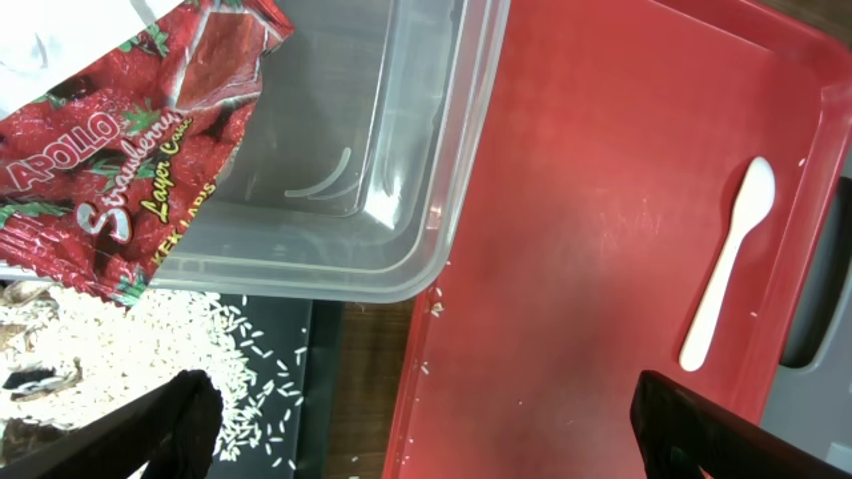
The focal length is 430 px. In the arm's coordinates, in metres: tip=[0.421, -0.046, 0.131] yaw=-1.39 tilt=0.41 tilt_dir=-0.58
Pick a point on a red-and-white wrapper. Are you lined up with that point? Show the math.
Red-and-white wrapper: pixel (120, 159)
Going straight down, the gripper lands at: (348, 264)
Offset right in the image ≈ -0.070 m
Offset up in the image ≈ 0.050 m
Image right, in the arm's axes = (cos(yaw), sin(yaw)) = (cos(-1.39), sin(-1.39)) = (0.180, -0.984)
Image up, in the arm's axes = (-sin(yaw), cos(yaw)) = (0.984, 0.180)
Move = offset right × image right + offset up × image up = -0.070 × (0.180, -0.984) + 0.050 × (0.984, 0.180) = (0.037, 0.078) m
Target = tip + move = (0.421, -0.046) + (0.037, 0.078) = (0.458, 0.032) m
Distance to move = √(0.037² + 0.078²) = 0.086 m
Lined up (within 0.02 m)? 0.086 ≥ 0.02, so no
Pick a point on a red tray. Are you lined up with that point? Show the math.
Red tray: pixel (433, 359)
Going straight down, the gripper lands at: (348, 264)
Offset right in the image ≈ 0.048 m
Offset up in the image ≈ -0.061 m
Image right, in the arm's axes = (cos(yaw), sin(yaw)) = (cos(-1.39), sin(-1.39)) = (0.180, -0.984)
Image up, in the arm's axes = (-sin(yaw), cos(yaw)) = (0.984, 0.180)
Move = offset right × image right + offset up × image up = 0.048 × (0.180, -0.984) + (-0.061) × (0.984, 0.180) = (-0.051, -0.058) m
Target = tip + move = (0.421, -0.046) + (-0.051, -0.058) = (0.370, -0.104) m
Distance to move = √((-0.051)² + (-0.058)²) = 0.077 m
Lined up (within 0.02 m)? 0.077 ≥ 0.02, so no
